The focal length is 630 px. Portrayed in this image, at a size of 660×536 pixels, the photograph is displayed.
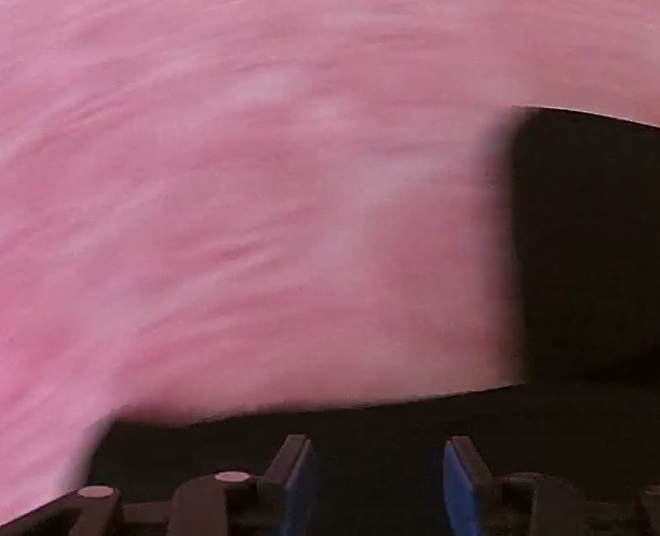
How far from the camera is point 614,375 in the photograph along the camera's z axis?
0.244 meters

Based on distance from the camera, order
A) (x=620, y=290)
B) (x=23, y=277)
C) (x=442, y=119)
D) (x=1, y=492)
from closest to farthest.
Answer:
(x=1, y=492), (x=620, y=290), (x=23, y=277), (x=442, y=119)

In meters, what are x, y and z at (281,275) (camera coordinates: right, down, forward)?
(-0.023, 0.003, 0.293)

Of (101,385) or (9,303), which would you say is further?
(9,303)

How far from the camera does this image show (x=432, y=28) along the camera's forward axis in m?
0.406

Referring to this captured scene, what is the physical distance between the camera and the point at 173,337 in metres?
0.277

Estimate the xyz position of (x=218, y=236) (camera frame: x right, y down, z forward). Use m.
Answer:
(-0.056, -0.016, 0.312)

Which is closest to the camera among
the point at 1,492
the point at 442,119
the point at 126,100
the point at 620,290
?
the point at 1,492

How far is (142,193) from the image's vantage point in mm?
337

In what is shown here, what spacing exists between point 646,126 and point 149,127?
0.296 m

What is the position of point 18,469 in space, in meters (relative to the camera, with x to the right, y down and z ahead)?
(-0.138, 0.085, 0.241)

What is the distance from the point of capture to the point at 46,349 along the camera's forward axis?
0.278m

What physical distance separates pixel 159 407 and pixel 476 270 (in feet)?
0.504

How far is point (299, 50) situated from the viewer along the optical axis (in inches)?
15.88

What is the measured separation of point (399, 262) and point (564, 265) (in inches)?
3.04

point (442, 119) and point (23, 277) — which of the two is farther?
point (442, 119)

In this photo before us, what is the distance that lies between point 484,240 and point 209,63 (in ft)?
0.750

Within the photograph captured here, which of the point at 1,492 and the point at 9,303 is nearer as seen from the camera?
the point at 1,492

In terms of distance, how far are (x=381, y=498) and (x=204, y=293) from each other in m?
0.129

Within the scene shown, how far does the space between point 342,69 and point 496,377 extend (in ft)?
0.743

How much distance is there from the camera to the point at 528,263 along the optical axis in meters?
0.281

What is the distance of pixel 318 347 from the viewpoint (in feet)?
0.877

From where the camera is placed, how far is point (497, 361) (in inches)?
10.03
